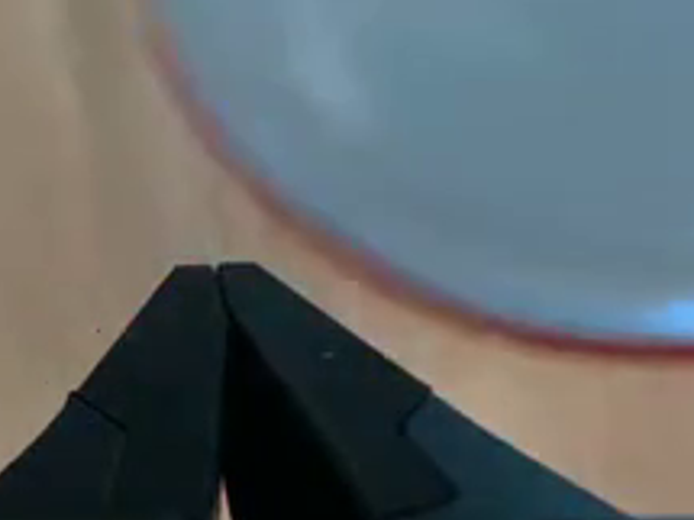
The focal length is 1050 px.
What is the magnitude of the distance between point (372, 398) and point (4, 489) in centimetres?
2.7

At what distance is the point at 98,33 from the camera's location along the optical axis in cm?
26.2

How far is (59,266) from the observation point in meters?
0.270

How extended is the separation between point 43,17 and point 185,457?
0.220 meters

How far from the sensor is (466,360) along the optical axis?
0.862 feet

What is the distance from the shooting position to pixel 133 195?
265mm

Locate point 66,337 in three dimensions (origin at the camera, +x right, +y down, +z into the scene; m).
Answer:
(-0.074, 0.021, 0.271)

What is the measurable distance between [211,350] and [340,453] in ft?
0.062

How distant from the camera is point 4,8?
0.863ft

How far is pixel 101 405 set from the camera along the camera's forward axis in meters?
0.074

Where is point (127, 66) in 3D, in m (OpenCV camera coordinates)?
(-0.056, -0.050, 0.262)

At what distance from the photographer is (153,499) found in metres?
0.062

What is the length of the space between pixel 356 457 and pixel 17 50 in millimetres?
223

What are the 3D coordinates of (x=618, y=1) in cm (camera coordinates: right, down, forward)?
(6.1, -6.0, 25.0)

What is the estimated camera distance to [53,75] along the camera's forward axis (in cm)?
26.4

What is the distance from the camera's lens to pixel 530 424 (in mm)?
263
